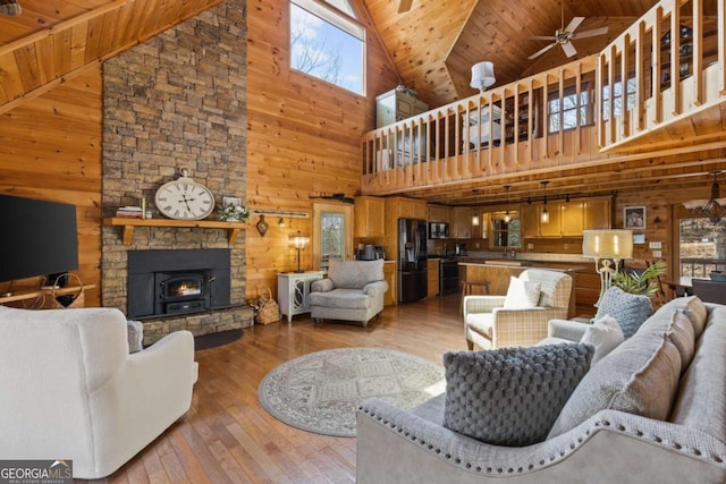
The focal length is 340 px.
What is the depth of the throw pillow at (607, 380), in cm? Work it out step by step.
Edge pixels: (548, 437), (676, 348)
Real size ≈ 44.2 cm
Size in the image = √((676 - 548)² + (437 - 348)²) = 156 px
Depth = focal length · real size / size in the image = 340 · 44.2 / 156 = 96.3 cm
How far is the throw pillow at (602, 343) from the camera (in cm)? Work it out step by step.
Edge pixels: (580, 343), (614, 318)
Real size ≈ 19.8 cm
Size in the image = √((614 - 580)² + (343 - 318)²) = 42 px
Depth = focal length · real size / size in the image = 340 · 19.8 / 42 = 160.3 cm
